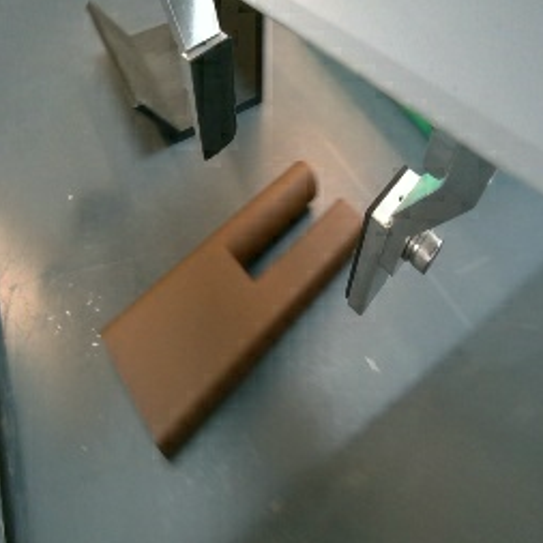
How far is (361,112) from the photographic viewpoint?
289 millimetres

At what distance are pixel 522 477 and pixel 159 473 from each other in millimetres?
153

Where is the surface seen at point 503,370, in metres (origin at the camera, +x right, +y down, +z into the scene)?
(0.112, 0.036, 0.162)

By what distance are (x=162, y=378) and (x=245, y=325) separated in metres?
0.05

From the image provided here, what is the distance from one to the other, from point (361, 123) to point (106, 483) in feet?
0.86

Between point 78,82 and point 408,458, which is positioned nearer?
point 408,458

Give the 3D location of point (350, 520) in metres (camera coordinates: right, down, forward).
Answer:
(0.032, 0.074, 0.133)

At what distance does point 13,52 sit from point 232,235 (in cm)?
27.6

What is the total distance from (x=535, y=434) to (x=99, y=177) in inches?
10.84

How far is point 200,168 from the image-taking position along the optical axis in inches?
9.96

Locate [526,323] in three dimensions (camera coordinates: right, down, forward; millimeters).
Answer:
(139, 21, 182)

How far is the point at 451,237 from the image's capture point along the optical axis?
23.6 cm

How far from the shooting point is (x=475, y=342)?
0.616 feet

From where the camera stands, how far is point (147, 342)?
0.17 metres

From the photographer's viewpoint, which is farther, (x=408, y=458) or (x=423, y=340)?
(x=423, y=340)

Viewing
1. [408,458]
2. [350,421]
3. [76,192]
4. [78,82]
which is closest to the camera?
[408,458]

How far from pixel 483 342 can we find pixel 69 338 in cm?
23.4

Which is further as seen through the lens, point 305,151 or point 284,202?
point 305,151

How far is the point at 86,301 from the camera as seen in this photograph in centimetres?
20.2

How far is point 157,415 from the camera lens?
6.04 inches

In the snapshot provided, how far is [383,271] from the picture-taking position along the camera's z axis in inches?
4.93

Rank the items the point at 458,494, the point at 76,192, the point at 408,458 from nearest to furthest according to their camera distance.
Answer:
1. the point at 458,494
2. the point at 408,458
3. the point at 76,192

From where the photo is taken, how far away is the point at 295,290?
0.19 metres
